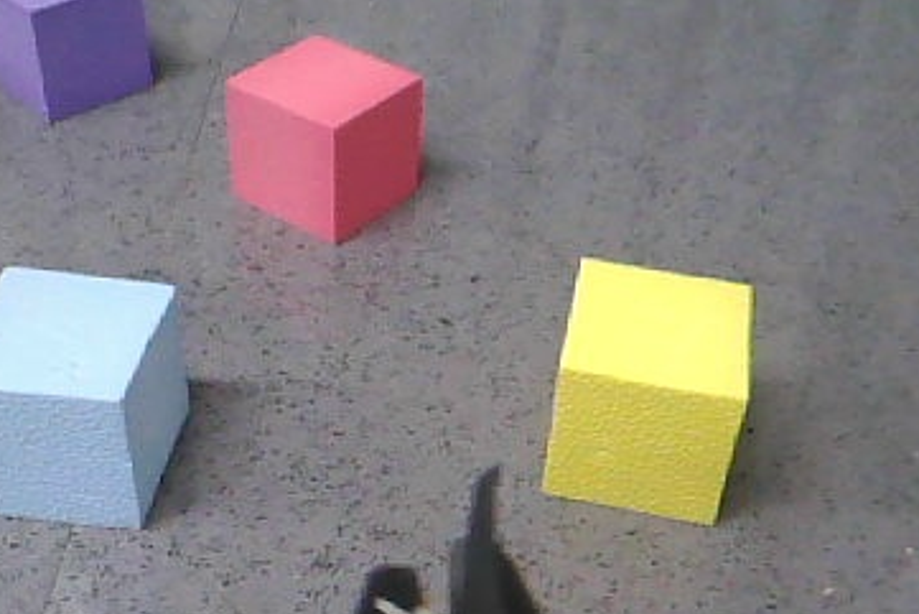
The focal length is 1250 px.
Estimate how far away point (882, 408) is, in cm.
47.9
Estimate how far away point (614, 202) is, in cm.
58.4
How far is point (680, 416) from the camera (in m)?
0.400
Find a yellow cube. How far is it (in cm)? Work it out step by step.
Pixel: (660, 342)
Edge pixels: (632, 509), (672, 272)
Span in the image = sqrt((672 - 632)^2 + (509 - 272)^2) = 240 px
True span ≈ 8.3 cm
Depth = focal length * true span / span in the image = 1250 * 8.3 / 240 = 43.2 cm
